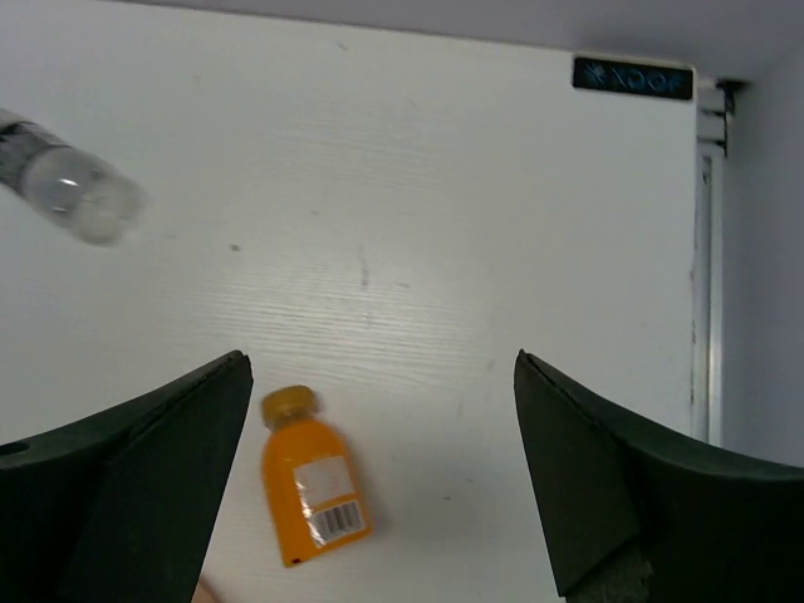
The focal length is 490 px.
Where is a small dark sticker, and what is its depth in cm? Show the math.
Pixel: (631, 78)
Edge pixels: (573, 72), (693, 85)
Apparent size = sqrt((693 - 573)^2 + (85 - 72)^2) = 121 px
Real size ≈ 10.9 cm
Depth = focal length * real size / apparent size = 490 * 10.9 / 121 = 44.1 cm
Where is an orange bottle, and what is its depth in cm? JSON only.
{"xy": [315, 496], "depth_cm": 33.1}
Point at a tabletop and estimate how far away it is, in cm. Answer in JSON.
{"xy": [415, 189], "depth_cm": 42.1}
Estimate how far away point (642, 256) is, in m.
0.415
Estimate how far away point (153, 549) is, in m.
0.090
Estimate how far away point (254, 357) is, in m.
0.400
